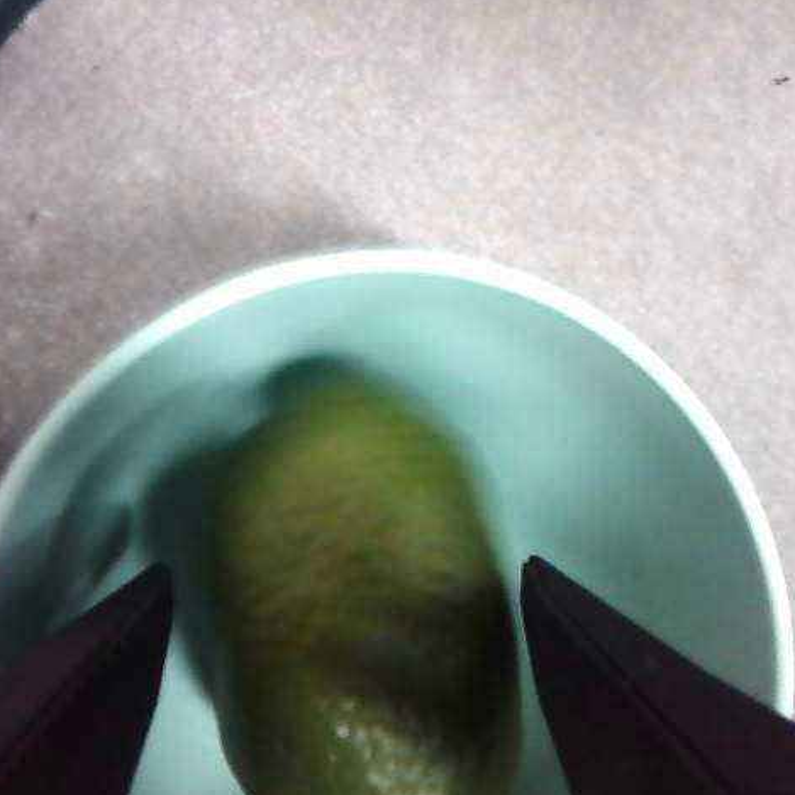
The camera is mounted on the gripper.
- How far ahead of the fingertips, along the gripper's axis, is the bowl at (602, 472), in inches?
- About 0.8in
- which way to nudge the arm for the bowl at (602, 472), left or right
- Right
